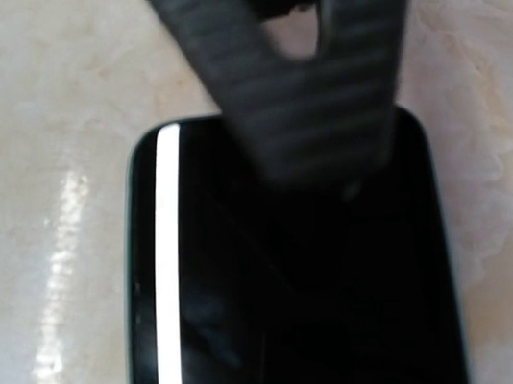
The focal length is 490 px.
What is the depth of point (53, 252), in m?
0.141
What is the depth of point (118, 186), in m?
0.154
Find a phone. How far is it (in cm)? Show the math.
Pixel: (291, 305)
Endpoints: (129, 277), (449, 264)
Apparent size = √((449 − 129)² + (277 − 264)²) = 320 px
Actual size ≈ 7.1 cm
Depth = focal length × actual size / apparent size = 490 × 7.1 / 320 = 10.9 cm
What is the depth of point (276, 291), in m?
0.103
